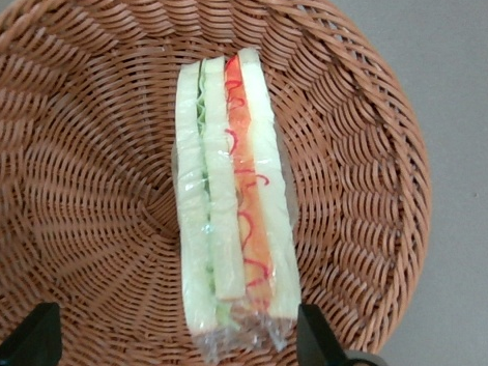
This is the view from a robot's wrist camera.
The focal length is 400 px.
Q: remaining end effector advance to the wicker basket seen at 42,187? (Unit: centimeters)
A: About 12.1 cm
Q: What is the forward (approach-axis) distance from the jaw tips to the sandwich seen at 235,207? (Unit: centimeters)
A: About 1.2 cm
Q: Which direction and how far sideways to align the fingertips with the wicker basket seen at 42,187? (Unit: centimeters)
A: Left 10.4 cm
